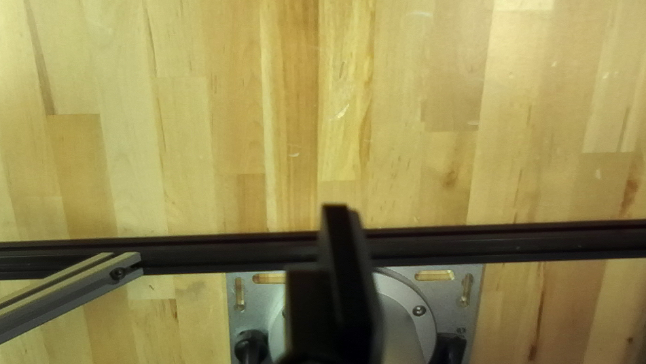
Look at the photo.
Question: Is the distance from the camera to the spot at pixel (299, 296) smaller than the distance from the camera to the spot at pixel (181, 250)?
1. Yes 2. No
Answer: 1

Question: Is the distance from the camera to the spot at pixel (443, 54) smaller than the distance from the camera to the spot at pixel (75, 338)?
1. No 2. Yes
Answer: 2

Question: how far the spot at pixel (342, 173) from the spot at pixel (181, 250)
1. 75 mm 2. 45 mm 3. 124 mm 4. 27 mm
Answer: 3

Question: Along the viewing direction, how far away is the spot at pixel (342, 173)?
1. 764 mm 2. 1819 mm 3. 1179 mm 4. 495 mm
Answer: 4

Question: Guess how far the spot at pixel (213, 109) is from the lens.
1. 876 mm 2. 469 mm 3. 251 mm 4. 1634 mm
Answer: 2

